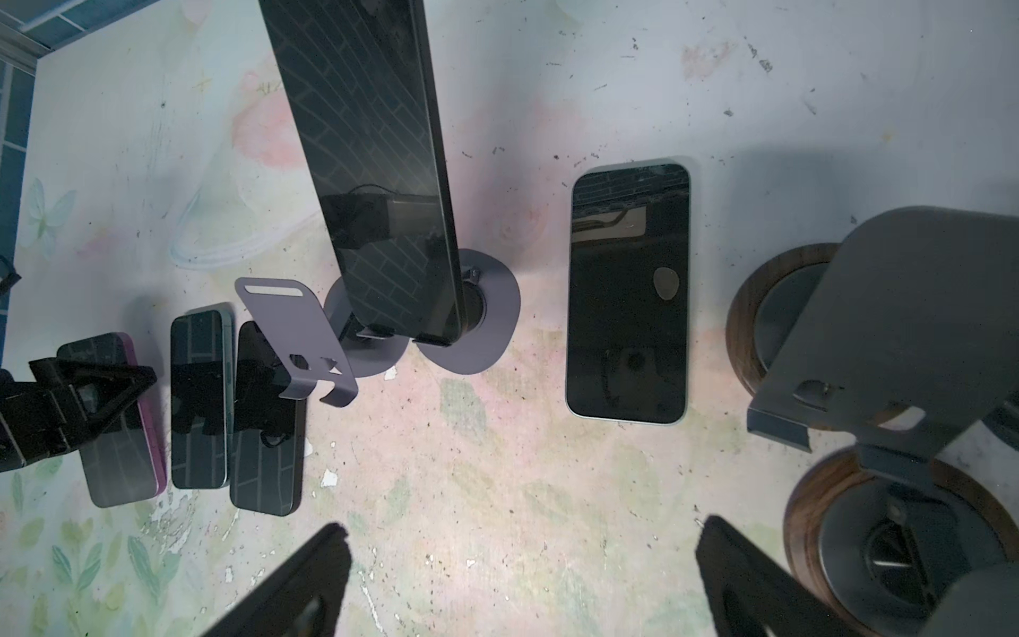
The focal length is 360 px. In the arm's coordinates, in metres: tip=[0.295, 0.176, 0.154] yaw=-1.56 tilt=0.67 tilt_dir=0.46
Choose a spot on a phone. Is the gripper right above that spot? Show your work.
Phone: pixel (203, 330)
Where the gripper would land: (588, 446)
Gap right in the picture: about -0.342 m
Gap up in the picture: about 0.084 m
Picture right, in the arm's axes = (cos(yaw), sin(yaw)) = (cos(-1.56), sin(-1.56)) = (0.011, -1.000)
Picture up, in the arm's axes = (-sin(yaw), cos(yaw)) = (1.000, 0.011)
Move = gap right * picture right + gap up * picture up = -0.342 * (0.011, -1.000) + 0.084 * (1.000, 0.011) = (0.080, 0.343) m
New position = tip + move = (0.295, 0.176) + (0.080, 0.343) = (0.375, 0.519) m
Distance to move = sqrt(0.080^2 + 0.343^2) = 0.352 m
Lined up (within 0.02 m)? 0.352 >= 0.02, so no
